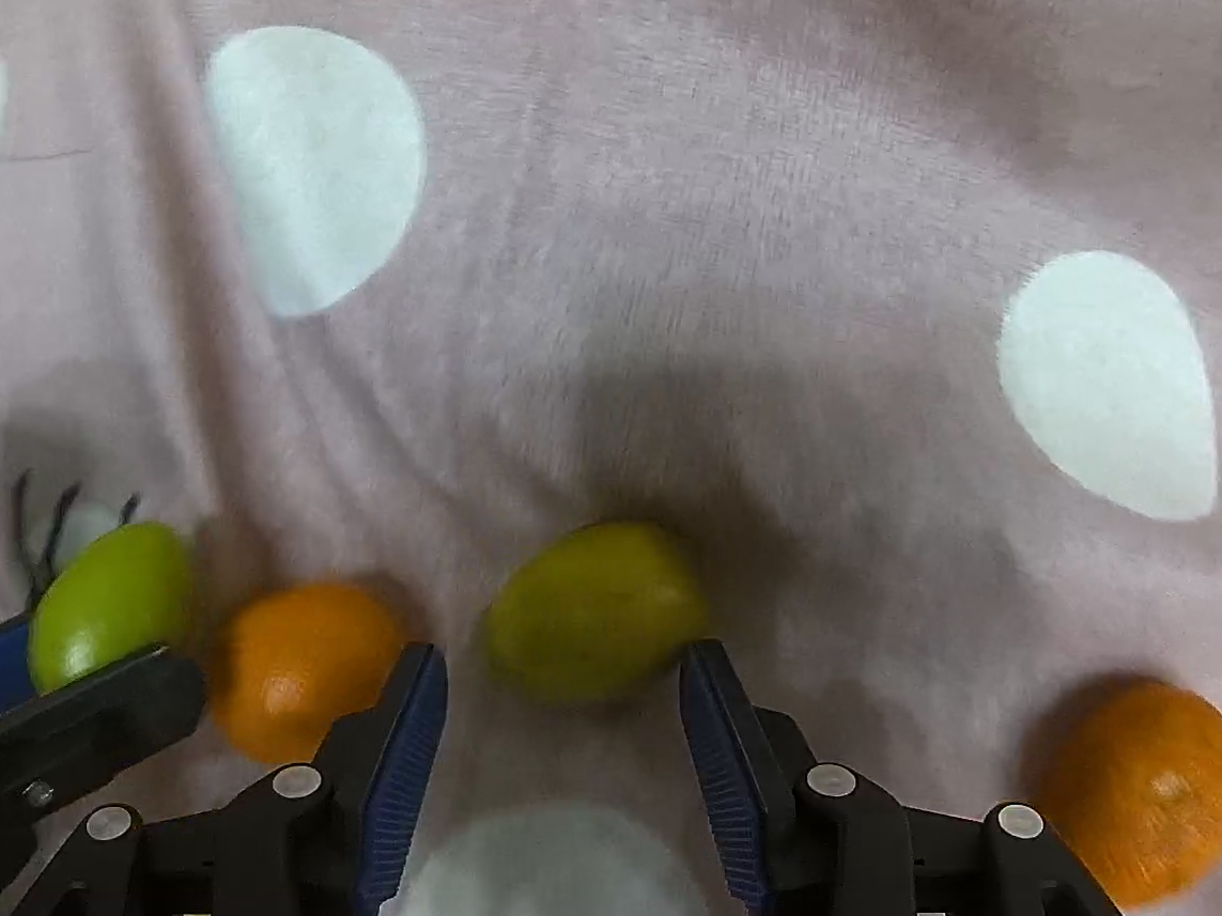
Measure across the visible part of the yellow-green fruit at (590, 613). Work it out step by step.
Physical size ≈ 2.9 cm
Endpoints: (549, 547), (635, 685)
Size in pixels = sqrt((635 - 549)^2 + (685 - 547)^2) = 163 px
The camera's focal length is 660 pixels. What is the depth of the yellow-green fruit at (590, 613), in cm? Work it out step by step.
Depth = focal length * physical size / size in pixels = 660 * 2.9 / 163 = 11.7 cm
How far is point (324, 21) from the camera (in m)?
0.121
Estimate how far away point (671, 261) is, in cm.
12.5
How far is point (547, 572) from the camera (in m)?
0.116
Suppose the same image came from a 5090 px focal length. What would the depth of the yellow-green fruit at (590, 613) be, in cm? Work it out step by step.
Depth = focal length * physical size / size in pixels = 5090 * 2.9 / 163 = 90.6 cm
